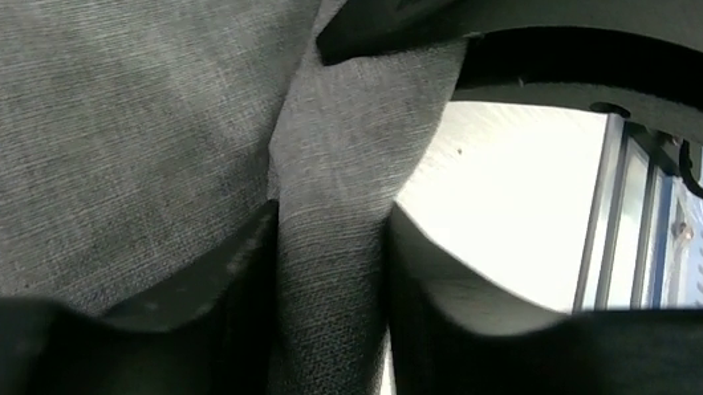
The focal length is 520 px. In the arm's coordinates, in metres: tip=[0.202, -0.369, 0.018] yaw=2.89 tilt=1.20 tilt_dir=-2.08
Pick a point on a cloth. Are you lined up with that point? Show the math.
Cloth: pixel (329, 276)
Going straight down, the gripper lands at: (323, 210)
Error right in the picture ≈ -0.011 m
Error up in the picture ≈ -0.018 m
Picture right, in the arm's axes = (cos(yaw), sin(yaw)) = (cos(2.89), sin(2.89)) = (-0.969, 0.249)
Picture up, in the arm's axes = (-sin(yaw), cos(yaw)) = (-0.249, -0.969)
Move = error right × picture right + error up × picture up = -0.011 × (-0.969, 0.249) + (-0.018) × (-0.249, -0.969) = (0.015, 0.015) m
Target = tip + move = (0.202, -0.369) + (0.015, 0.015) = (0.217, -0.354) m
Length of the move = √(0.015² + 0.015²) = 0.021 m
Lined up (within 0.02 m)? 0.021 ≥ 0.02, so no
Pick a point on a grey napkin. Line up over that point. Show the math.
Grey napkin: pixel (97, 89)
Going straight down, the gripper lands at: (323, 210)
Error right in the picture ≈ -0.061 m
Error up in the picture ≈ 0.029 m
Picture right, in the arm's axes = (cos(yaw), sin(yaw)) = (cos(2.89), sin(2.89)) = (-0.969, 0.249)
Picture up, in the arm's axes = (-sin(yaw), cos(yaw)) = (-0.249, -0.969)
Move = error right × picture right + error up × picture up = -0.061 × (-0.969, 0.249) + 0.029 × (-0.249, -0.969) = (0.052, -0.043) m
Target = tip + move = (0.202, -0.369) + (0.052, -0.043) = (0.254, -0.412) m
Length of the move = √(0.052² + (-0.043)²) = 0.067 m
Already lined up (within 0.02 m)? 0.067 ≥ 0.02, so no
